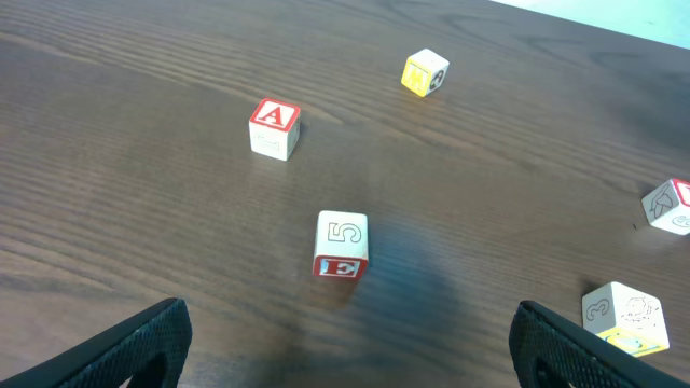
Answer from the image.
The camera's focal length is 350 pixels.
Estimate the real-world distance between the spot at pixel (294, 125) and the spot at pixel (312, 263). It's about 10.3 cm.
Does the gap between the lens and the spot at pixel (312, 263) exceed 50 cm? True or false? false
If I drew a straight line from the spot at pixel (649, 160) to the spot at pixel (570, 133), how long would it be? About 8.0 cm.
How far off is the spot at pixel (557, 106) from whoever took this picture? That's 37.6 cm.
